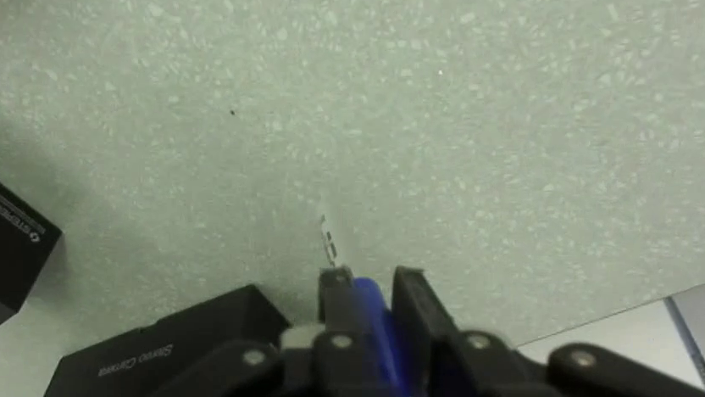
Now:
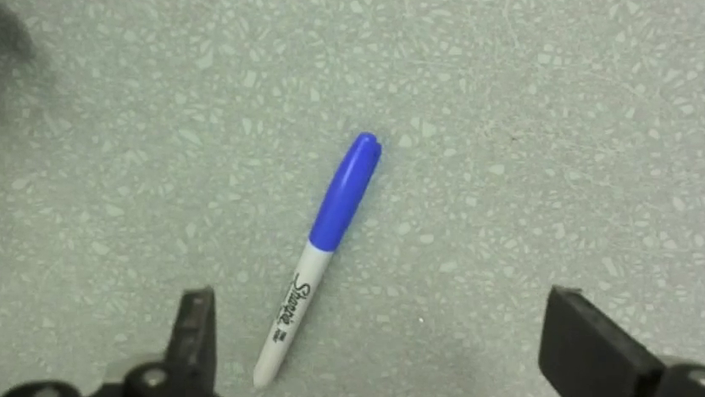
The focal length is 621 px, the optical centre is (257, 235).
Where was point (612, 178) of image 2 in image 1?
out of view
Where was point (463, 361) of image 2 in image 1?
[473, 114]
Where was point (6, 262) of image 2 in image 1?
[72, 26]
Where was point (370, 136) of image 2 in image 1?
out of view
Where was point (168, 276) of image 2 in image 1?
[216, 37]
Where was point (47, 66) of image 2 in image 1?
out of view
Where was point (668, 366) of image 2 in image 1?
on the gripper
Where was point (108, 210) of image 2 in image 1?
out of view
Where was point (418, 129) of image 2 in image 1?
out of view
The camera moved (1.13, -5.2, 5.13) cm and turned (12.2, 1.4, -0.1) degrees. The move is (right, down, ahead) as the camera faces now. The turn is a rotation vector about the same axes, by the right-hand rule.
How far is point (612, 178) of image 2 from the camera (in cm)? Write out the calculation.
Match in image 1: out of view, so can't triangulate
Estimated depth ≈ 23.9 cm
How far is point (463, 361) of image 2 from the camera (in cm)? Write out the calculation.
Match in image 1: (473, 114)
Lens distortion: small
Without the rotation = (473, 114) rotated by (-12.2, -1.4, 0.1) degrees = (452, 249)
Shift in y = 249 - 361 = -112 px
Pixels from centre = 249 - 235 = 14 px
Depth = (focal length · move down - pixels from centre · move ahead) / shift = (621 · (-5.2) - 14 · 5.13) / (-112) = (-3229.2 - 71.82) / (-112) = -3301.02 / (-112) = 29.5 cm
